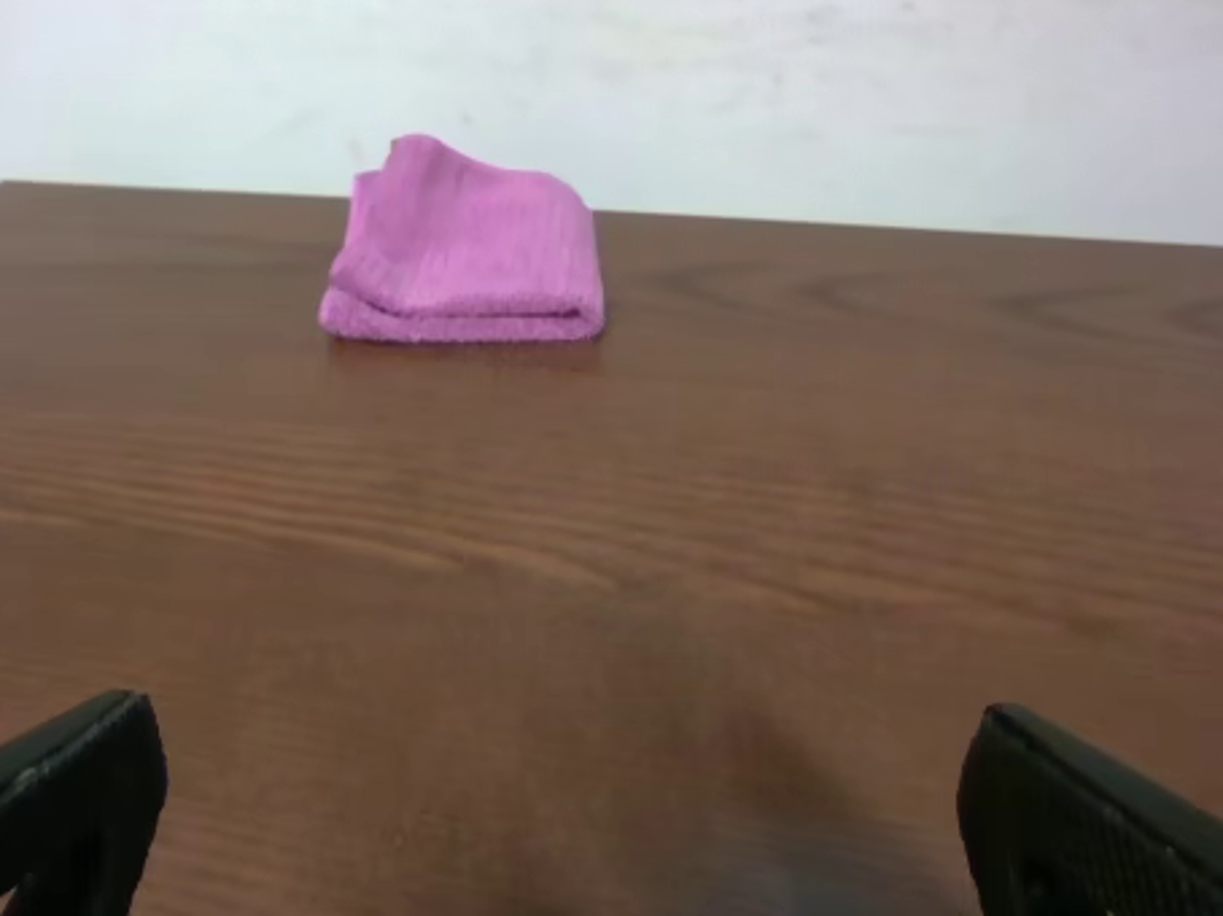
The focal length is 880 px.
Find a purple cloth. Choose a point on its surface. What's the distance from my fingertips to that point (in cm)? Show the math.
Where the fingertips would meet: at (548, 742), depth ≈ 9.5 cm
Purple cloth: at (470, 254), depth ≈ 49.4 cm
Forward = object depth - fingertip depth = 49.4 - 9.5 = 39.9 cm
Right of the fingertips ≈ -4.8 cm
Down from the fingertips ≈ -13.4 cm
Distance = √(forward² + right² + down²) = √(39.9² + (-4.8)² + (-13.4)²) = 42.4 cm
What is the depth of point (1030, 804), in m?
0.082
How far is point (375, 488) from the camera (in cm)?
37.7
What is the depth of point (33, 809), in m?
0.073
